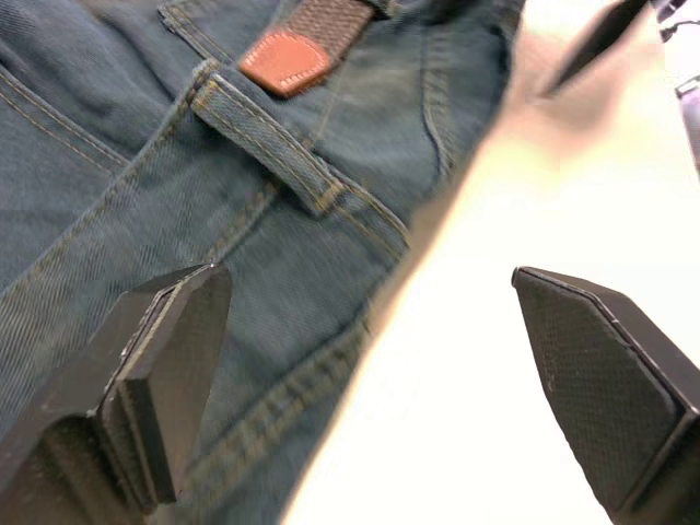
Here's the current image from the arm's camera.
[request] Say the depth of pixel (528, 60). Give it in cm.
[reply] 23.5 cm
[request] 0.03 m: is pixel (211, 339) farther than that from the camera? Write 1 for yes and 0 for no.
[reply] 1
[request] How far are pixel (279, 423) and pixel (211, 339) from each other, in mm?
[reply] 72 mm
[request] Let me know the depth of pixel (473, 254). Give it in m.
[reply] 0.186 m
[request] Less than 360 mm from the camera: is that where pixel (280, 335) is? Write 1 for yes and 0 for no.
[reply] 1
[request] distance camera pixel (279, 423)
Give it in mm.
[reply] 147 mm
